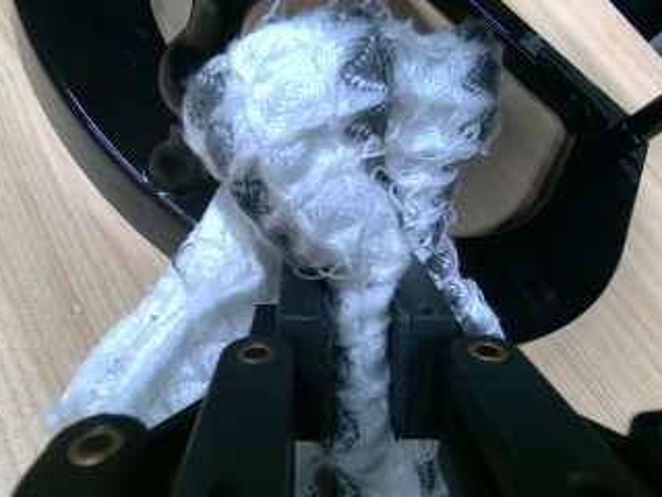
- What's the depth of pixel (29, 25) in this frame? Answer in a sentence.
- That's 12.3 cm.
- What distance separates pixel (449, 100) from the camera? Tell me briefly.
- Close to 8.4 cm.
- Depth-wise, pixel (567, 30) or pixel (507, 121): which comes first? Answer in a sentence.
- Pixel (507, 121) is closest.
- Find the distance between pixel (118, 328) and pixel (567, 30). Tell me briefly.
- About 33.6 cm, straight-line.
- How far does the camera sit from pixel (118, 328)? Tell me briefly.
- Roughly 8.3 cm.
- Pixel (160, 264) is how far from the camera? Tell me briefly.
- Depth: 11.7 cm.
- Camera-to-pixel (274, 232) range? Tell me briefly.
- About 8.2 cm from the camera.
